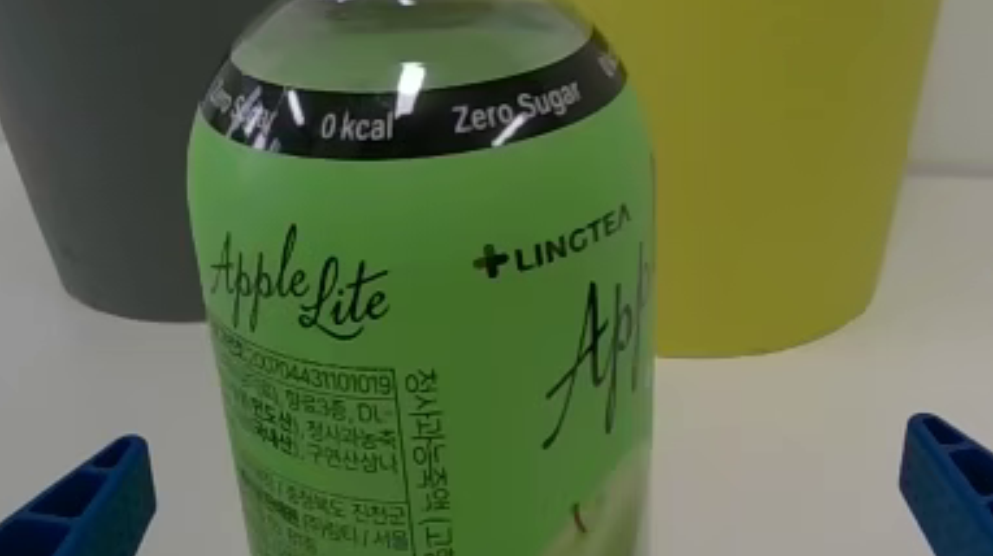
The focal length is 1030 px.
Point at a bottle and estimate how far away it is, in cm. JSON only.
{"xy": [430, 471], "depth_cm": 12.1}
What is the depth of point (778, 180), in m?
0.34
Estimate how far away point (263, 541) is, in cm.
13.7
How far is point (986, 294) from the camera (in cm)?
40.0
